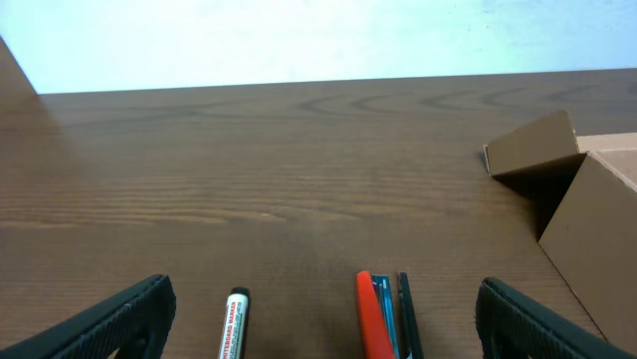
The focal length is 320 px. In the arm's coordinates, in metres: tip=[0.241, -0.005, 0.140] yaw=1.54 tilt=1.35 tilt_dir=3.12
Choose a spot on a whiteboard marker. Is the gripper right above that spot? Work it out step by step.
Whiteboard marker: pixel (235, 322)
Where the gripper would land: below the picture
Gap right in the picture ≈ -0.068 m
Gap up in the picture ≈ 0.065 m
Picture right, in the arm's axes = (cos(yaw), sin(yaw)) = (cos(1.54), sin(1.54)) = (0.031, 1.000)
Picture up, in the arm's axes = (-sin(yaw), cos(yaw)) = (-1.000, 0.031)
Move = gap right × picture right + gap up × picture up = -0.068 × (0.031, 1.000) + 0.065 × (-1.000, 0.031) = (-0.067, -0.066) m
Goal = tip + move = (0.241, -0.005) + (-0.067, -0.066) = (0.174, -0.071) m
Distance to move = √((-0.067)² + (-0.066)²) = 0.094 m
Lined up (within 0.02 m)? 0.094 ≥ 0.02, so no
